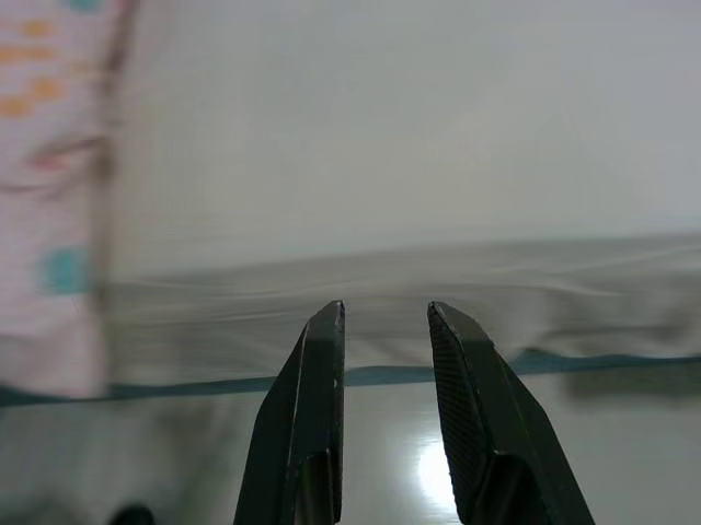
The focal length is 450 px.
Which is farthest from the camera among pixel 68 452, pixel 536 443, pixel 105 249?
pixel 68 452

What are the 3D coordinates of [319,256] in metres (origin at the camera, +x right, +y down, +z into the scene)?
(-0.026, 0.001, 0.352)

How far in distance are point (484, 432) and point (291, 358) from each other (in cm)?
3.8

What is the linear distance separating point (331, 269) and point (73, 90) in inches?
9.12

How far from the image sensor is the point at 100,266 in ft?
0.951

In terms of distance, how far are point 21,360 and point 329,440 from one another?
28.1 centimetres

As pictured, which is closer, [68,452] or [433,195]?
[433,195]

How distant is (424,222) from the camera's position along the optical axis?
0.358 metres

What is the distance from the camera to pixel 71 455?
0.829 m

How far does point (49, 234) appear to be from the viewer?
0.282 m

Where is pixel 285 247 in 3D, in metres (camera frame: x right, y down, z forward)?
(-0.054, -0.006, 0.355)

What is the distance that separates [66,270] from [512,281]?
33.2 centimetres

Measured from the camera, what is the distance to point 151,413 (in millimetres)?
839

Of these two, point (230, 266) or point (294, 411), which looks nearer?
point (294, 411)

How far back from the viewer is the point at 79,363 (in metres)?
0.275

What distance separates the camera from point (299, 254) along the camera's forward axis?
1.158ft

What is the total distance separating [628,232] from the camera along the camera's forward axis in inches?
13.54

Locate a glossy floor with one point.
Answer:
[438,458]
